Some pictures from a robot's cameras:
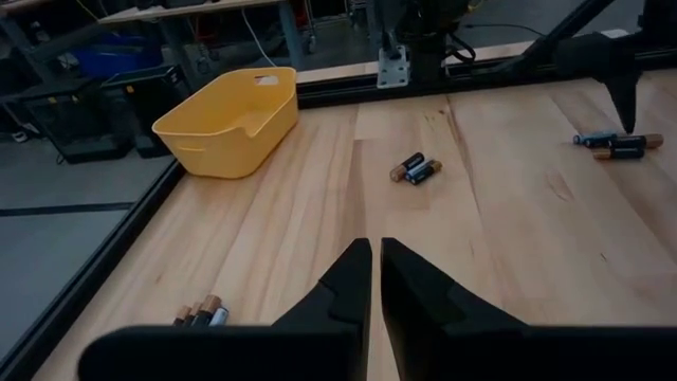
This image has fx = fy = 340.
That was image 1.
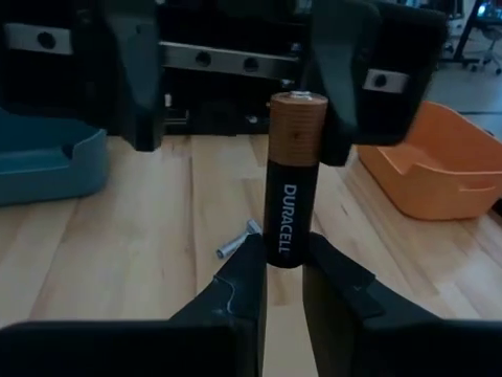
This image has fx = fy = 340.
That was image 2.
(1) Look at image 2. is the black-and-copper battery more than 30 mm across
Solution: Nope.
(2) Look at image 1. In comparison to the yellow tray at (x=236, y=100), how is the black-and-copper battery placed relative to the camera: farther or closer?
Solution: Closer.
